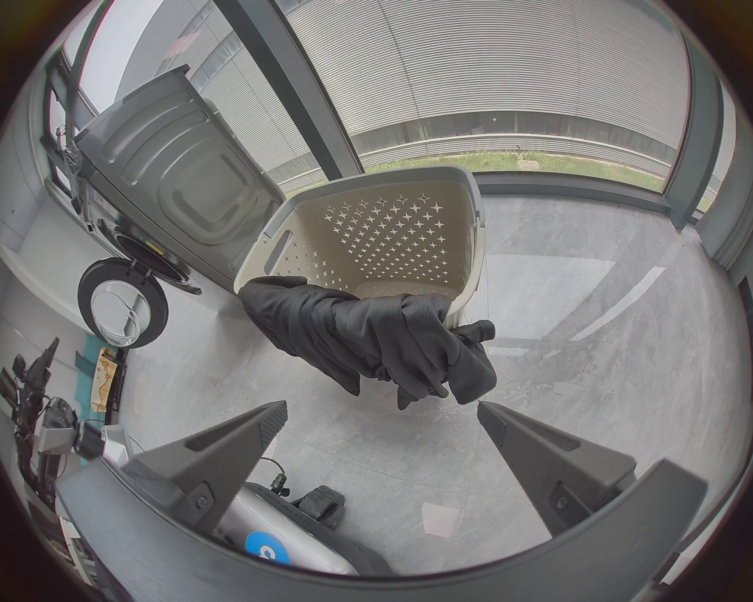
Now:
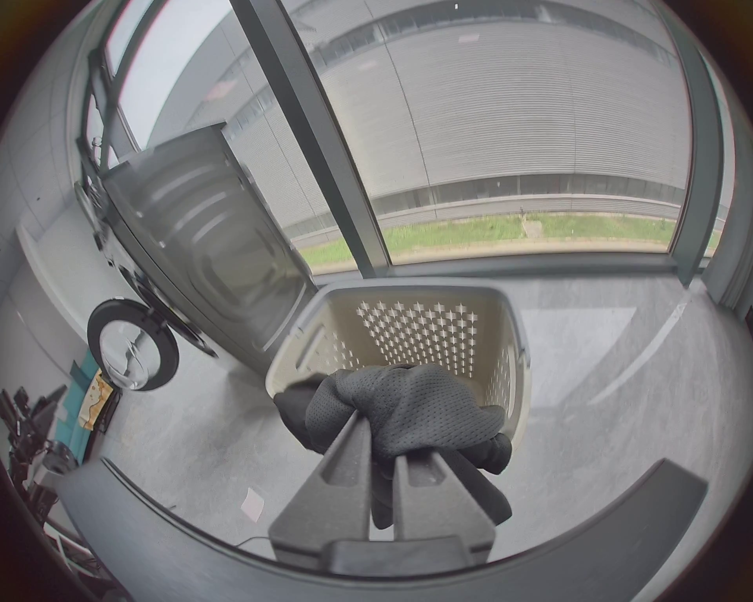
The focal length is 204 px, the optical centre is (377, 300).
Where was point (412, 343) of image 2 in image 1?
[383, 245]
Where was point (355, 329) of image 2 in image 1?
[325, 237]
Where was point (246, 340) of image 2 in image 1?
[223, 264]
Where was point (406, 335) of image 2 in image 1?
[375, 237]
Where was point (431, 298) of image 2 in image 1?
[392, 190]
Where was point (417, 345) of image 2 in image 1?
[388, 247]
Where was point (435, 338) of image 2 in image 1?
[404, 235]
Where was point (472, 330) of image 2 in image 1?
[439, 223]
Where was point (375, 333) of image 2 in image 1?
[346, 238]
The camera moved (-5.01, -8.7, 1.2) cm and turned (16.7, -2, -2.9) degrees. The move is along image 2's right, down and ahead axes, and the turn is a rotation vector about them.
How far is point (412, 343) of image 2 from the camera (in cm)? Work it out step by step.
Match in image 1: (383, 245)
Lens distortion: small
Corrected for the turn = (383, 245) rotated by (-16.7, 2, 2.9) degrees = (391, 306)
Disparity in y = 306 - 343 = -37 px
Pixels from centre = 306 - 300 = 6 px
Depth = (focal length * move down - pixels from centre * move ahead) / disparity = (204 * (-8.7) - 6 * 1.2) / (-37) = (-1774.8 - 7.2) / (-37) = -1782 / (-37) = 48.2 cm
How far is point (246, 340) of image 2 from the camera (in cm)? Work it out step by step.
Match in image 1: (223, 264)
Lens distortion: too large to triangulate
Depth by eye ~ 48.8 cm
